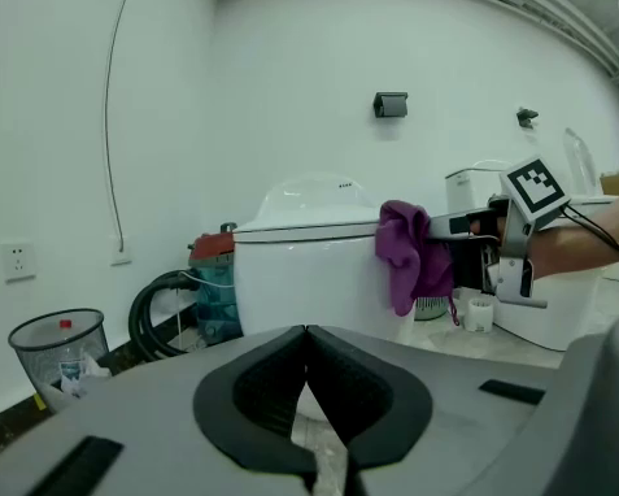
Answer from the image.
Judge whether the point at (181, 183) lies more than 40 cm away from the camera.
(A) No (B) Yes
B

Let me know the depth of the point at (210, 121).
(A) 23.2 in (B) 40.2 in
B

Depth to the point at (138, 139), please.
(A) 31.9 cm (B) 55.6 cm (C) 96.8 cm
B

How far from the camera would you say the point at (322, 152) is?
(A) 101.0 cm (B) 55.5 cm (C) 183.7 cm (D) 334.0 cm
A

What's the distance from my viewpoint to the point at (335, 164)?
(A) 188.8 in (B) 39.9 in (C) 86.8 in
B

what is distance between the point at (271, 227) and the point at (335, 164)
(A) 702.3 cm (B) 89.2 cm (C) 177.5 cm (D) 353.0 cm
B

